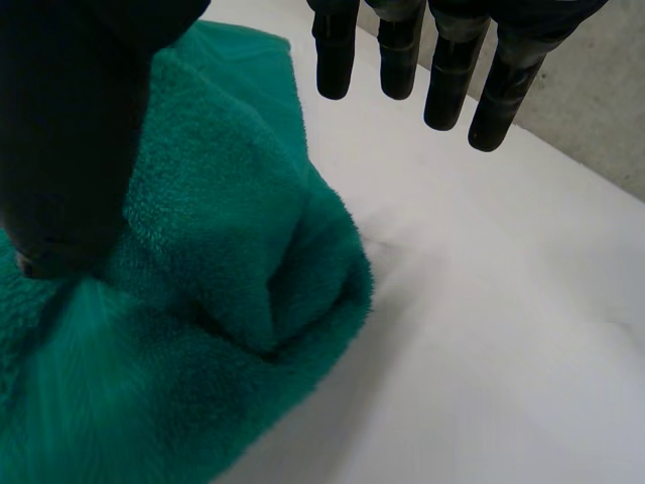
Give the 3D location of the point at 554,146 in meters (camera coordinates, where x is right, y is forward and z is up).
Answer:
(0.376, 0.628, 0.147)

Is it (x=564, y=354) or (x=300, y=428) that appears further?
(x=564, y=354)

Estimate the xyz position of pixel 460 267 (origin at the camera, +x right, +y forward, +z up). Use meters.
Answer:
(0.102, 0.288, -0.021)

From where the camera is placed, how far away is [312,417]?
170mm

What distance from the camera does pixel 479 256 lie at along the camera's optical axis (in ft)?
1.007

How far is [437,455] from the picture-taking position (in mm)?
178

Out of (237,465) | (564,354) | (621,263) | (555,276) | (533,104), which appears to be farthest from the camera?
(533,104)

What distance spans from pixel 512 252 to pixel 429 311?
0.432 ft

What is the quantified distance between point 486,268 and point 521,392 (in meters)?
0.101

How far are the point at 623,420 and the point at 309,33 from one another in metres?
0.575

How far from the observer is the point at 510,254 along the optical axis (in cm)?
32.6

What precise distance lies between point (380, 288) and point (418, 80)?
478 mm

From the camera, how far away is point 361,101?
1.490 ft

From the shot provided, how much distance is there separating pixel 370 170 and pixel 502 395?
0.657ft

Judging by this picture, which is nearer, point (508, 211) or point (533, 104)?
point (508, 211)

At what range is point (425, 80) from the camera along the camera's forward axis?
2.071 ft

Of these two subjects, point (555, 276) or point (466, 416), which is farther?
point (555, 276)

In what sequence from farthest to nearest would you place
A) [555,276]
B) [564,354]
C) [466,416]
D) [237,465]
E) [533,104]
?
[533,104]
[555,276]
[564,354]
[466,416]
[237,465]

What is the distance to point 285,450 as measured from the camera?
0.157 meters

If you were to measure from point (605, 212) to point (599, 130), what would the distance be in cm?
17.3

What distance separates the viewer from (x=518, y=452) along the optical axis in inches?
7.62

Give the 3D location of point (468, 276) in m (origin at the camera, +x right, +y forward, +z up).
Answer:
(0.107, 0.283, -0.027)

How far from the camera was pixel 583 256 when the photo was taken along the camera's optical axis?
1.219 feet
